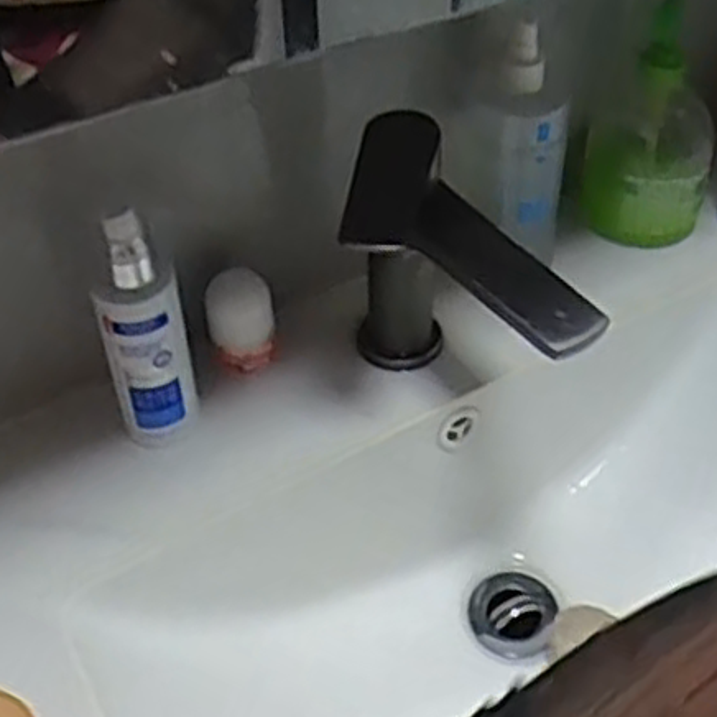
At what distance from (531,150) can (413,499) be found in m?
0.224

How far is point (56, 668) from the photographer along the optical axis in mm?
524

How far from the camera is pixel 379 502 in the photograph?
628 millimetres

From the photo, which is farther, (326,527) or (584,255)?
(584,255)

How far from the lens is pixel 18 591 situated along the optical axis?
0.532 meters

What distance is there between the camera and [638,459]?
696mm

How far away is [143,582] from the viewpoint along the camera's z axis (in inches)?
22.13

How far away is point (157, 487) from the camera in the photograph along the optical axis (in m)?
0.577

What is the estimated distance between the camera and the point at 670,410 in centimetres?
68.5

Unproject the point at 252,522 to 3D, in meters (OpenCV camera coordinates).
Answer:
(-0.058, 0.090, 0.594)

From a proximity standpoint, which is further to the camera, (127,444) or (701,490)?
(701,490)

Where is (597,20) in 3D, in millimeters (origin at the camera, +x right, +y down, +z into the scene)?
(148, -209, 616)

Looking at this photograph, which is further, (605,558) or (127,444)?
(605,558)

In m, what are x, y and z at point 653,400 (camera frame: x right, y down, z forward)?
(0.198, 0.028, 0.688)

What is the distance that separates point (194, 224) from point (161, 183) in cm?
3.1

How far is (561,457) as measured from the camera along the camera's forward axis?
70.4 centimetres

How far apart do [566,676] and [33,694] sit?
0.297 metres

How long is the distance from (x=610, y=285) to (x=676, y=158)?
0.107 m

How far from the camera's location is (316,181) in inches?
25.86

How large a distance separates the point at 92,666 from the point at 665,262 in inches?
17.46

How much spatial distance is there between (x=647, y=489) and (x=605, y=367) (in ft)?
0.286
